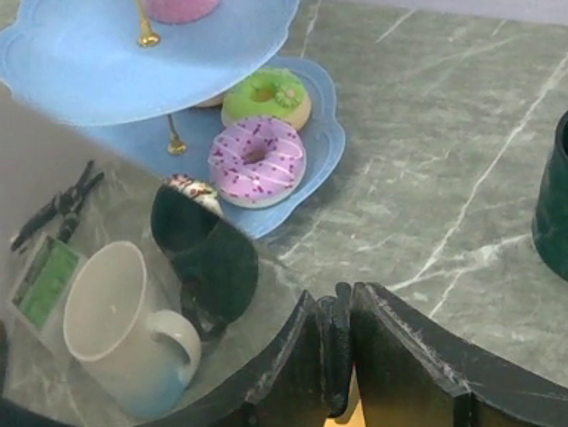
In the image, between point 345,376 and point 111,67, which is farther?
point 111,67

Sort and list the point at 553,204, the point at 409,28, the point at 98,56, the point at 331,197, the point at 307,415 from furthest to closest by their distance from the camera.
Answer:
1. the point at 409,28
2. the point at 331,197
3. the point at 98,56
4. the point at 553,204
5. the point at 307,415

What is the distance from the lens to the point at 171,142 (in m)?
0.491

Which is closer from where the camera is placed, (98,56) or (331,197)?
(98,56)

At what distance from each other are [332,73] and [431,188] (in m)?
0.156

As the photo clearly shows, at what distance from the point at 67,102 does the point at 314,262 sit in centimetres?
18.4

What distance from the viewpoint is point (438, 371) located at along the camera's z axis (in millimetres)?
85

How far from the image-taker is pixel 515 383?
8.1 cm

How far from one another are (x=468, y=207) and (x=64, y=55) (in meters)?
0.288

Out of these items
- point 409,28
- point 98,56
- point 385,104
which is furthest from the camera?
point 409,28

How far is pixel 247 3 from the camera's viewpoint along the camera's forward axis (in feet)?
1.423

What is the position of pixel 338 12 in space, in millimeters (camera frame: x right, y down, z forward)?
(51, -192, 620)

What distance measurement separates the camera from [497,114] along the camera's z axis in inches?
19.92

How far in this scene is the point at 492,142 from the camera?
48.4 cm

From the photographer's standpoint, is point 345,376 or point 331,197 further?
point 331,197

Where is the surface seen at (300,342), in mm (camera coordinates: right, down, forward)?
(2, 22, 110)

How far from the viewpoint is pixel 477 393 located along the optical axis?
74 millimetres

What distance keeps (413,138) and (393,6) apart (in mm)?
189

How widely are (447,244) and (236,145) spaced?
15.5cm

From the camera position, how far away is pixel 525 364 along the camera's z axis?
36.5 centimetres

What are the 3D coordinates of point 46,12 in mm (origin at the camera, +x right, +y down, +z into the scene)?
(-167, -141, 437)

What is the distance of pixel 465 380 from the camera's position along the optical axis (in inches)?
3.18

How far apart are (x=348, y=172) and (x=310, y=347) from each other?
0.368 meters
